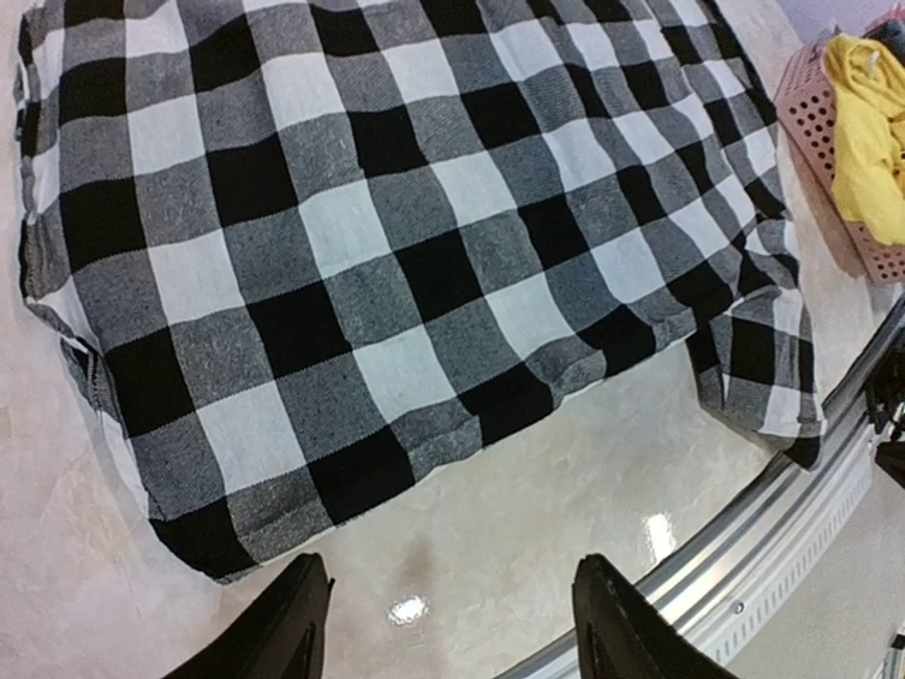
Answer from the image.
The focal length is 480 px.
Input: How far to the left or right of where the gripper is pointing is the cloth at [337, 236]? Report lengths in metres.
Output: left: 0.054 metres
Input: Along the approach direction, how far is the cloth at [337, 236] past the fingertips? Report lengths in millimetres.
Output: 160 millimetres
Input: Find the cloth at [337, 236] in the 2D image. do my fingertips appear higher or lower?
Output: lower
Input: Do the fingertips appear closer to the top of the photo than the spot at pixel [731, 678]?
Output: yes
